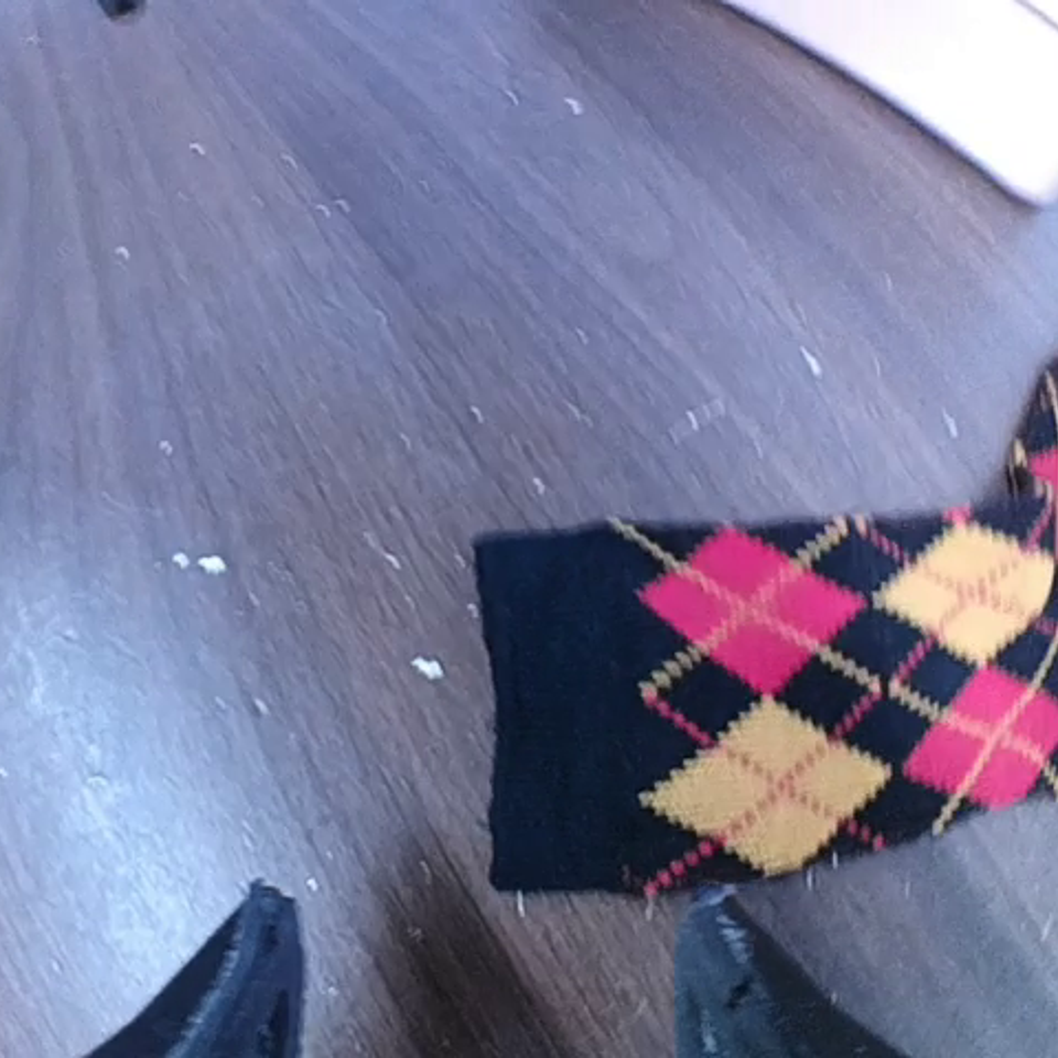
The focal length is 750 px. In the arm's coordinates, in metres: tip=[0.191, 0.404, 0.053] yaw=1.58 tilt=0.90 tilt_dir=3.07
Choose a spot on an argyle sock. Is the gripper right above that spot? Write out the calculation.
Argyle sock: pixel (735, 704)
Going straight down, the gripper lands at: (467, 914)
Gap right in the picture ≈ 0.052 m
Gap up in the picture ≈ 0.039 m
Picture right, in the arm's axes = (cos(yaw), sin(yaw)) = (cos(1.58), sin(1.58)) = (-0.009, 1.000)
Picture up, in the arm's axes = (-sin(yaw), cos(yaw)) = (-1.000, -0.009)
Move = gap right × picture right + gap up × picture up = 0.052 × (-0.009, 1.000) + 0.039 × (-1.000, -0.009) = (-0.039, 0.052) m
New position = tip + move = (0.191, 0.404) + (-0.039, 0.052) = (0.152, 0.456) m
Distance to move = √((-0.039)² + 0.052²) = 0.065 m
Lined up (within 0.02 m)? 0.065 ≥ 0.02, so no
